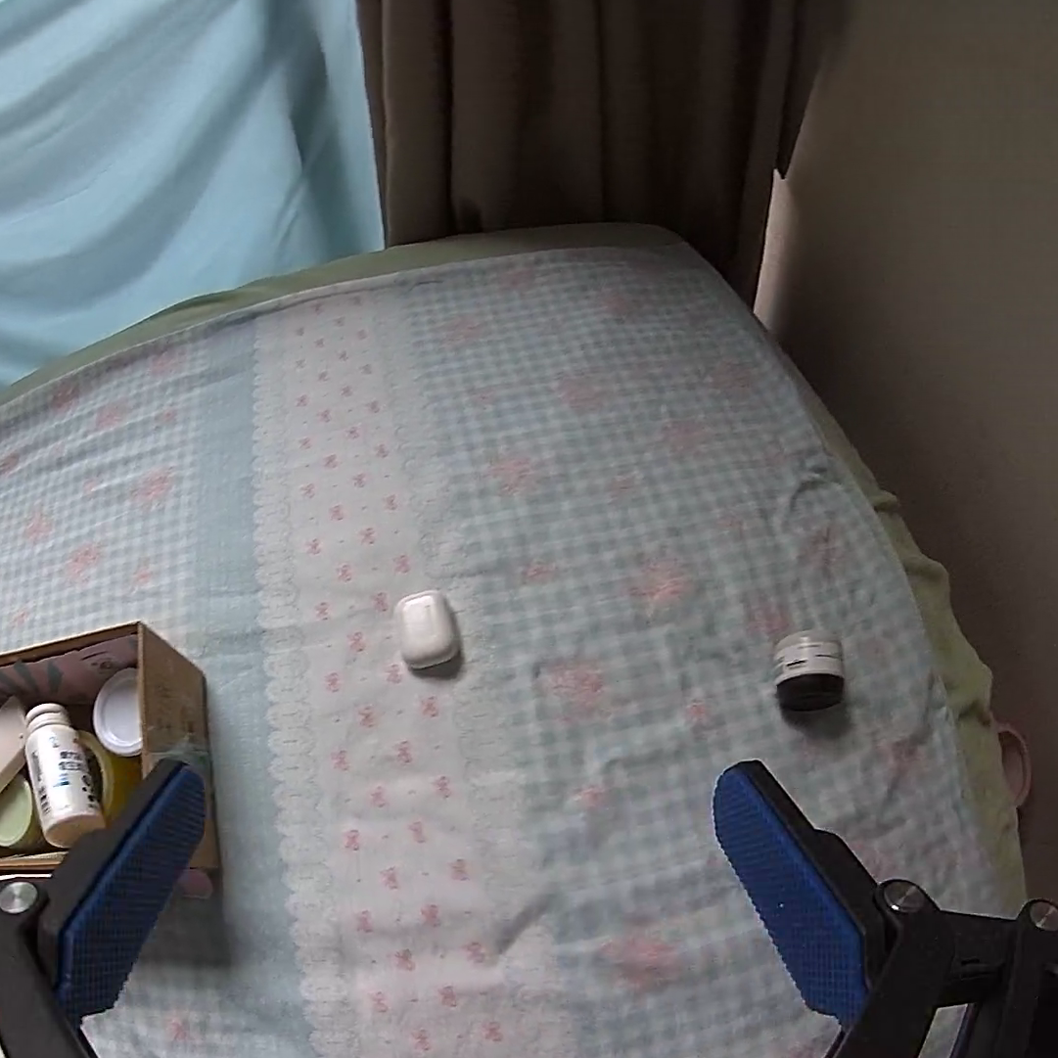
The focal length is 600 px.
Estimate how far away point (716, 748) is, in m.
0.408
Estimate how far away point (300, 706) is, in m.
0.431
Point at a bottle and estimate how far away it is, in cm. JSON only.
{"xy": [61, 773], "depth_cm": 33.7}
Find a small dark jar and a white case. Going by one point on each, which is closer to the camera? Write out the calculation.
Small dark jar: pixel (809, 670), depth ≈ 36.7 cm
White case: pixel (428, 641), depth ≈ 44.1 cm
Depths: 36.7 < 44.1
Closer: small dark jar
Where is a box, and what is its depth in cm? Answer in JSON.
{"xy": [178, 700], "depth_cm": 38.9}
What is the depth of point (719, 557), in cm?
47.0
